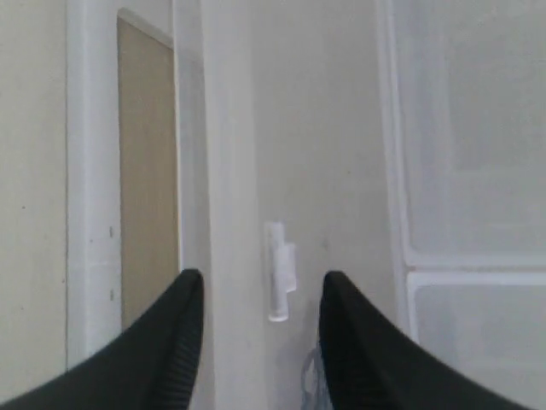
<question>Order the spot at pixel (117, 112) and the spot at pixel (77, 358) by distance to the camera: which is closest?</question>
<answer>the spot at pixel (77, 358)</answer>
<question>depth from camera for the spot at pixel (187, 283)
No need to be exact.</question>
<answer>about 10 cm</answer>
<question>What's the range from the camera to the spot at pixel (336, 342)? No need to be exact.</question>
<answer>about 10 cm</answer>
